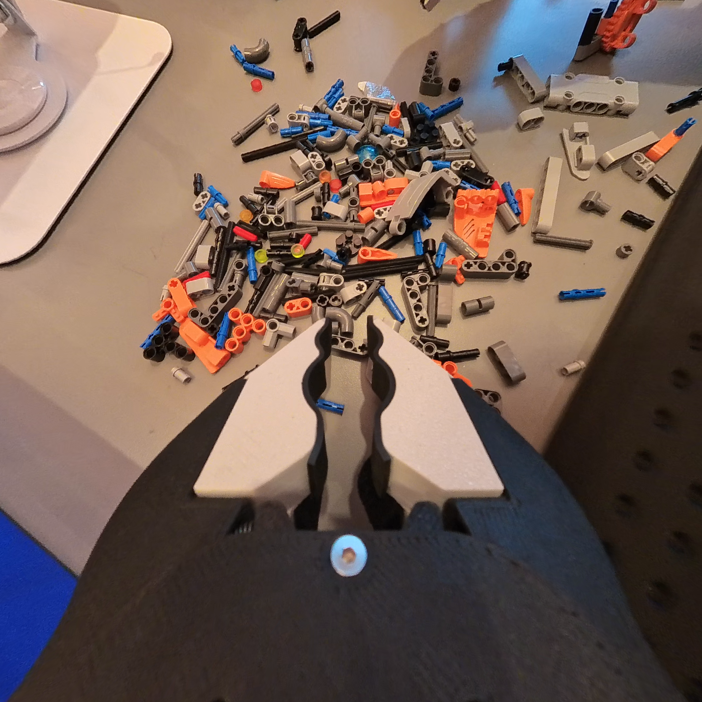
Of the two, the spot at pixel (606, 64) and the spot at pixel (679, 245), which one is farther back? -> spot at pixel (606, 64)
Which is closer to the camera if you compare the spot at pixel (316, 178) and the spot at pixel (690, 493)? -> spot at pixel (690, 493)
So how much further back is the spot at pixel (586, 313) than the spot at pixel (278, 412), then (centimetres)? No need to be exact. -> 9
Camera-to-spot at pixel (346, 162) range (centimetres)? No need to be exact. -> 19
